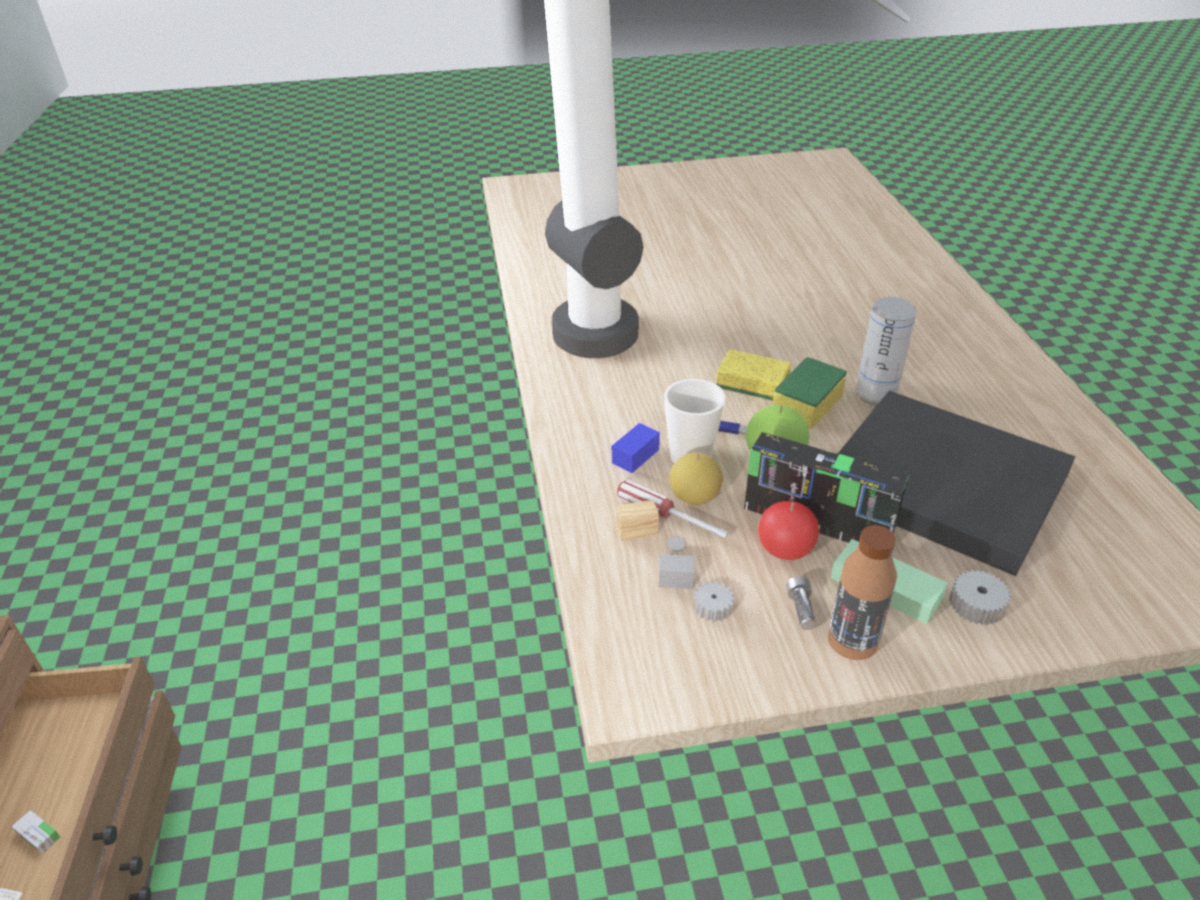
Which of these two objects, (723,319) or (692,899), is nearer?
(723,319)

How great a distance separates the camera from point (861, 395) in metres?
1.209

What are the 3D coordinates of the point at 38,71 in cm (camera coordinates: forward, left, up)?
(460.4, 275.7, 185.9)

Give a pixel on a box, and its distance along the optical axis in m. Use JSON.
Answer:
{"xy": [824, 486], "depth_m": 0.987}

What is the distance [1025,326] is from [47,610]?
285.7cm

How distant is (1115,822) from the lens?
5.602ft

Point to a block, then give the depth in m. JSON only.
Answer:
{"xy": [635, 447], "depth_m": 1.103}

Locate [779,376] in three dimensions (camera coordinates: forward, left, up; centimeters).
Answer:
(121.1, -23.2, 9.5)

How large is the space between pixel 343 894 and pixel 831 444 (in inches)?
45.97

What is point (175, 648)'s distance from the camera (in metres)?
2.045

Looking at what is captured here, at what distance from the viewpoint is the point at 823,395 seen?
115.9 cm

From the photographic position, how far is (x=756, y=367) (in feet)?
4.026

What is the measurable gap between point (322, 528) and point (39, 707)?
82.5cm

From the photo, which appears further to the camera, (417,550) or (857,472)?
(417,550)

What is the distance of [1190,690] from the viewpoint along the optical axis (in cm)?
192.5

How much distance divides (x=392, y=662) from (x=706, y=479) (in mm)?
1202

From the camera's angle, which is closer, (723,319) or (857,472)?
(857,472)

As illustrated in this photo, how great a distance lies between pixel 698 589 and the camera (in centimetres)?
94.9

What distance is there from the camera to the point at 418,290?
322.5cm
